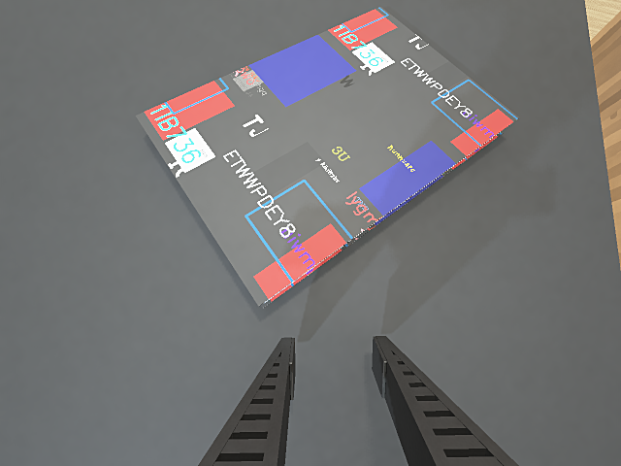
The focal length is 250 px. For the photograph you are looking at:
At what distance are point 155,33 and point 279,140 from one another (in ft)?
0.50

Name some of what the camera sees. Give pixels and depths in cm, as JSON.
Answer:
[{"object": "book", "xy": [320, 144], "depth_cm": 14.6}]

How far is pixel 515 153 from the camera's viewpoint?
0.17 m

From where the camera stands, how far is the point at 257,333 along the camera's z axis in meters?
0.12

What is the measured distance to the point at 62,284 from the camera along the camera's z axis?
12.6 cm

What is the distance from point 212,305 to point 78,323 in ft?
0.21

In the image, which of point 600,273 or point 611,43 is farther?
point 611,43

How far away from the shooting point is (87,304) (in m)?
0.12

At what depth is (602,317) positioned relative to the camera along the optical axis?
5.23 inches

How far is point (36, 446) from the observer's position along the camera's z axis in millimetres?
104

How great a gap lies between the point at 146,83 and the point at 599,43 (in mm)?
994

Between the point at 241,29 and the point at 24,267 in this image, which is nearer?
the point at 24,267

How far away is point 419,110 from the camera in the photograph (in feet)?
0.52

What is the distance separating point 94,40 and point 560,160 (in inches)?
13.63

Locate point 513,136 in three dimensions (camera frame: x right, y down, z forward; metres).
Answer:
(0.142, -0.067, 0.174)

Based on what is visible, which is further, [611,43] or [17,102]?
[611,43]

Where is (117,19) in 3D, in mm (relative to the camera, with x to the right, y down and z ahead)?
(-152, -168, 197)

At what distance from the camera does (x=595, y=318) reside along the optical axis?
0.13 meters
